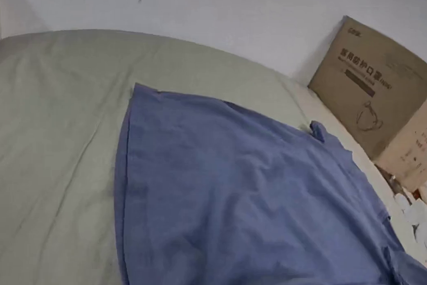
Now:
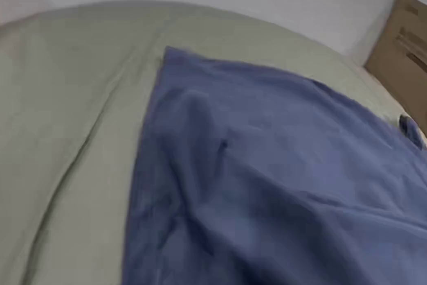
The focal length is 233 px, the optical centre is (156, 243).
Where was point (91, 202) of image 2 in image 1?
[104, 159]
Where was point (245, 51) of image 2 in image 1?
[189, 87]
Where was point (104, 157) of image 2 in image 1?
[108, 143]
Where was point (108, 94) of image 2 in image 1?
[107, 114]
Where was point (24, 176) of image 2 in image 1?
[72, 147]
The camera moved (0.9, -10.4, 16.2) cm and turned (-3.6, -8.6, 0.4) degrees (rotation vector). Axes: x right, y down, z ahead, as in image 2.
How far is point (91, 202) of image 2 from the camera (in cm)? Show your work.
Match in image 1: (104, 159)
Lens distortion: too large to triangulate
Estimated depth ≈ 11.8 cm
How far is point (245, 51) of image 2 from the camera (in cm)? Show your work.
Match in image 1: (189, 87)
Lens distortion: too large to triangulate
Estimated depth ≈ 23.8 cm
